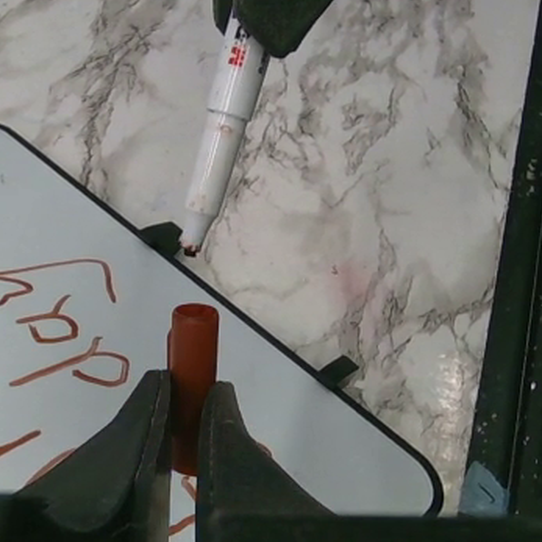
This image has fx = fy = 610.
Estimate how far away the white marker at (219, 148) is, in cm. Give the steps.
True span ≈ 4.5 cm
Edges: (192, 256), (249, 36)
Span in pixels = sqrt((249 - 192)^2 + (256 - 36)^2) = 227 px
Depth = focal length * true span / span in pixels = 610 * 4.5 / 227 = 12.1 cm
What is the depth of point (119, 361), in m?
0.34
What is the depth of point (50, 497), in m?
0.08
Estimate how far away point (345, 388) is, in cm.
39.5
